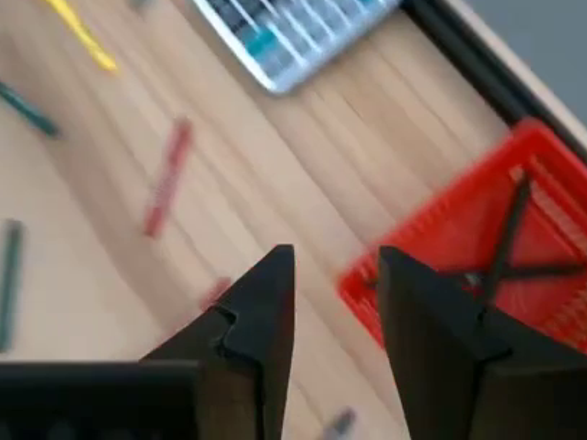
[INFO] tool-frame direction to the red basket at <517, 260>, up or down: down
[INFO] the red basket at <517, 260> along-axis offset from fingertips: 0.173 metres
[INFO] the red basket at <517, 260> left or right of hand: right
